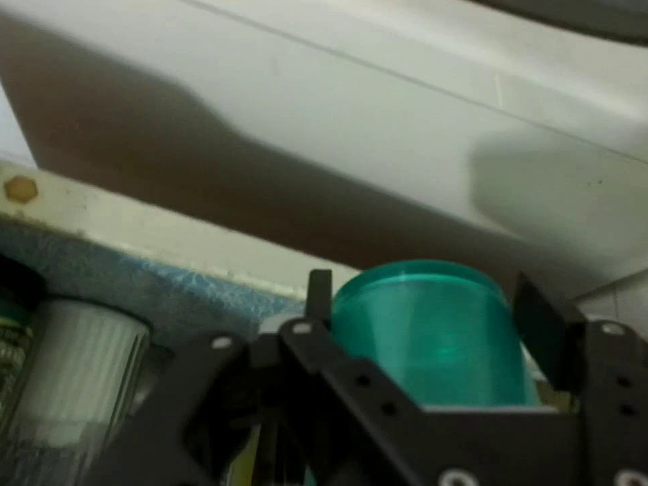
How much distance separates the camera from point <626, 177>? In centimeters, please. The depth is 27 cm.
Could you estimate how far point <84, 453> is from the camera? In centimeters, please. Close to 26 cm.
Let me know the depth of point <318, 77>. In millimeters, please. Its depth is about 236 mm.
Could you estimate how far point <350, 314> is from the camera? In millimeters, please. I'd say 159 mm.
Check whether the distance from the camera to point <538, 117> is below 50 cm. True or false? True.
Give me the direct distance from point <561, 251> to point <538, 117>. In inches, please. Around 6 in.
